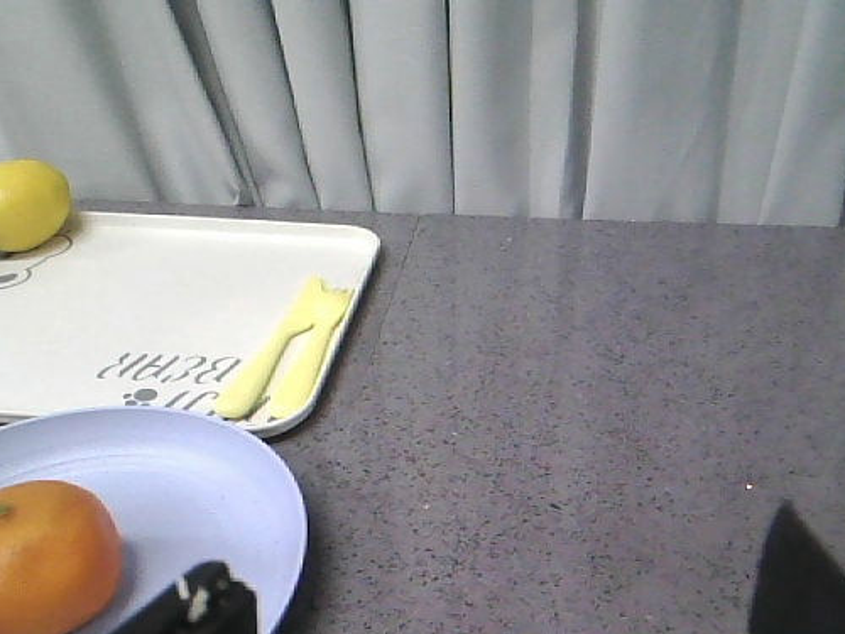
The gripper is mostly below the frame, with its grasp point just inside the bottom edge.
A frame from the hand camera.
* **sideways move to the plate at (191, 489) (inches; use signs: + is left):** 6.2
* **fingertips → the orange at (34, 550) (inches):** 11.2
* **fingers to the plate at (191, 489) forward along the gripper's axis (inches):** 11.4
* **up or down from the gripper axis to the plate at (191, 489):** down
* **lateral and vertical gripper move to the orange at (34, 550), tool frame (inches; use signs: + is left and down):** 7.2, 4.2
